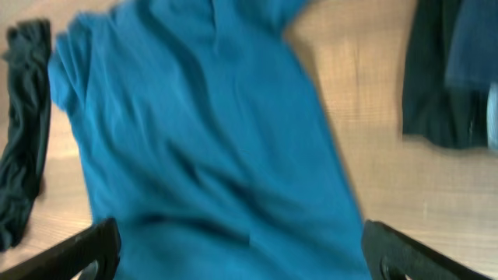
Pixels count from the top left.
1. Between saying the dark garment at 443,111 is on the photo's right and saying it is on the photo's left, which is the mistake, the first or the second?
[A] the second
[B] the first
A
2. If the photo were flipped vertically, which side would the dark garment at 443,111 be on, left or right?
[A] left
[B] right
B
